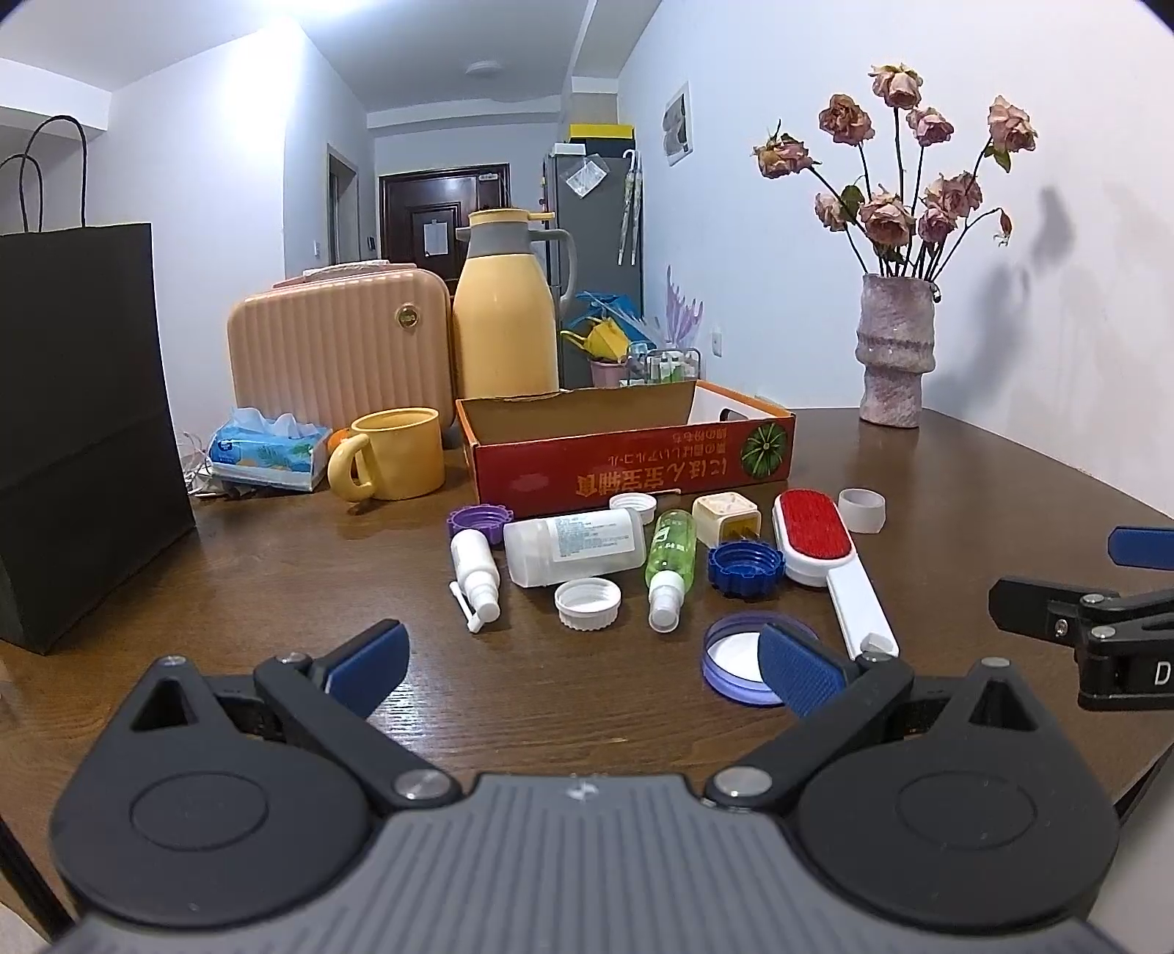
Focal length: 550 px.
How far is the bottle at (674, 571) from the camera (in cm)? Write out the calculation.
Physical span ≈ 3.1 cm
Endpoints: (646, 568), (693, 574)
Span in the image = sqrt((693 - 646)^2 + (574 - 568)^2) = 47 px
Distance from the camera = focal length * physical span / span in the image = 550 * 3.1 / 47 = 36.3 cm
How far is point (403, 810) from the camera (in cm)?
5.4
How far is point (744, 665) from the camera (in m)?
0.289
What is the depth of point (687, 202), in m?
2.238
